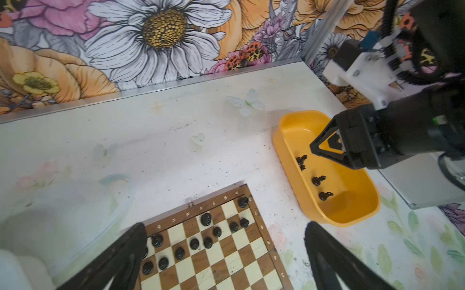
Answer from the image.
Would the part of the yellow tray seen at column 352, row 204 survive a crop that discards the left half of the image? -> yes
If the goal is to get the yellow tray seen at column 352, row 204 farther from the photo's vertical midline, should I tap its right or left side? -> left
